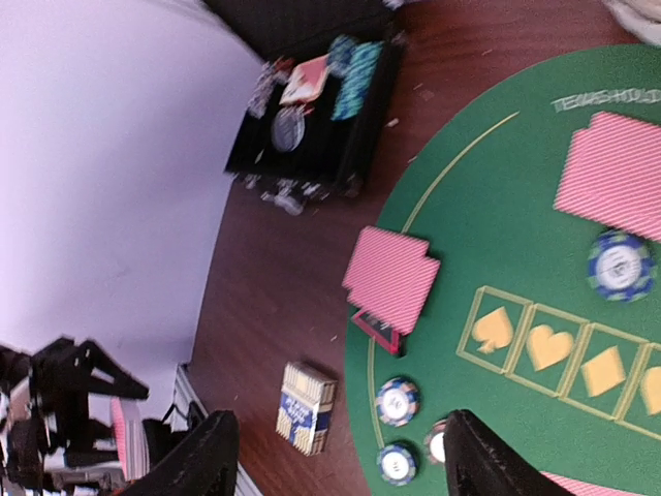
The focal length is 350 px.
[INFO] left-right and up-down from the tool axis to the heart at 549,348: 147 mm right, then 61 mm down
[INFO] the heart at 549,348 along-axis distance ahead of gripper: 97 mm
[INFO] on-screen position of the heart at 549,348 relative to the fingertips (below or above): above
